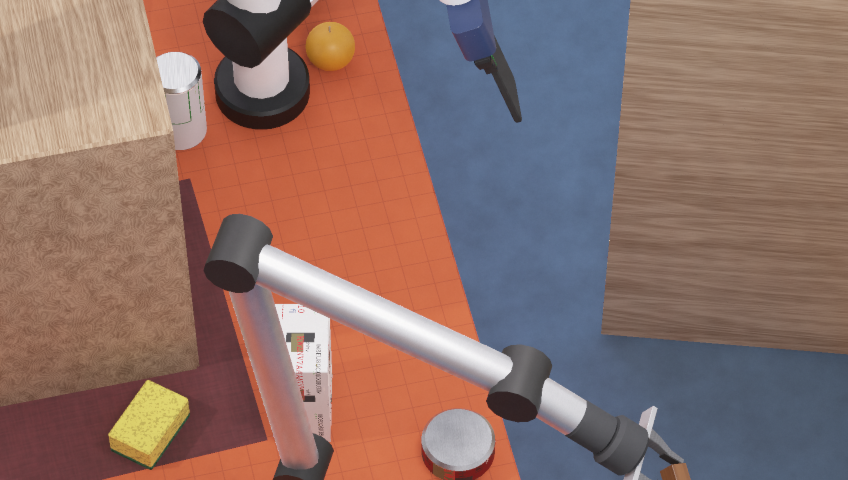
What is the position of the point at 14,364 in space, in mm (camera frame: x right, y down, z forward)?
(-471, 143, 3417)

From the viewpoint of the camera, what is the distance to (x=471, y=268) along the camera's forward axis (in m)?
4.481

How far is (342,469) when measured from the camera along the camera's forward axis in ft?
11.257

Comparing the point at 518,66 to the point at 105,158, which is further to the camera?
the point at 518,66

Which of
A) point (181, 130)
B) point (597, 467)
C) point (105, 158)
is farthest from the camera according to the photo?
point (597, 467)

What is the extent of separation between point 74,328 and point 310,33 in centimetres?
57.1

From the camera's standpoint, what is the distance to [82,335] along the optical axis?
3.402 metres

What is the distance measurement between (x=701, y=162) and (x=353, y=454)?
837 millimetres

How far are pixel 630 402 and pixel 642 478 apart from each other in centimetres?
131.4

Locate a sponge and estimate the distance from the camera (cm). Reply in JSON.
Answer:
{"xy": [149, 424], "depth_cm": 342.3}

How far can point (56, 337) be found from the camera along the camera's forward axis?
3393mm

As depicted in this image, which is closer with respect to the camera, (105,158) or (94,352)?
(105,158)

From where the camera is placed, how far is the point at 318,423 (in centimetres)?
341.9

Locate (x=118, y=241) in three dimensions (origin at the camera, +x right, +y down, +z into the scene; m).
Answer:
(-0.336, 0.002, 3.273)

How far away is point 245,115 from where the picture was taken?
12.124ft

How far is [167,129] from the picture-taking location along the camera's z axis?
314.4 cm

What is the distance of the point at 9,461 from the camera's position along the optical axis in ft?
11.275

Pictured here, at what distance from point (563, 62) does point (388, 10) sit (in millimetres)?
298
